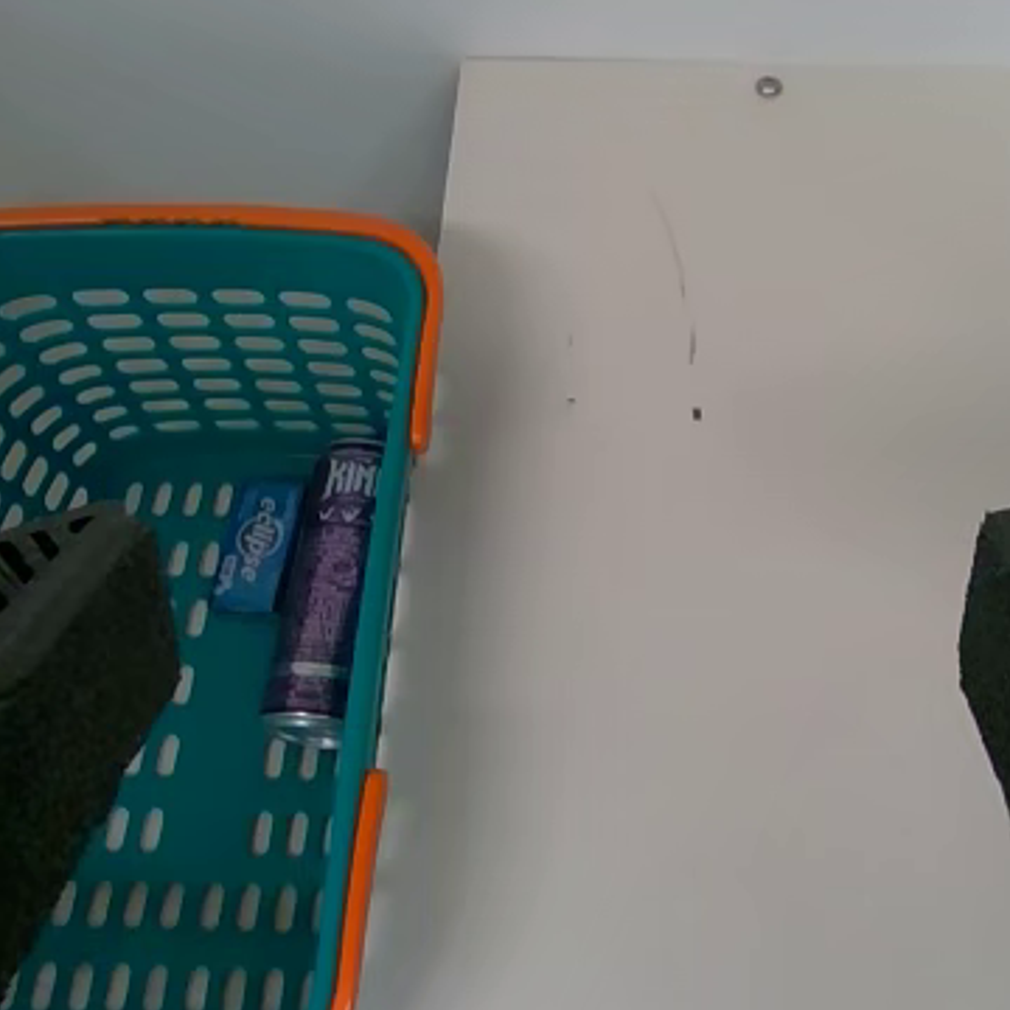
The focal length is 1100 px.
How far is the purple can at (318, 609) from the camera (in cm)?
57.1
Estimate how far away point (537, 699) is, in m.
0.442
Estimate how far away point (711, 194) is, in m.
0.561
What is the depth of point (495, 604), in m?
0.461
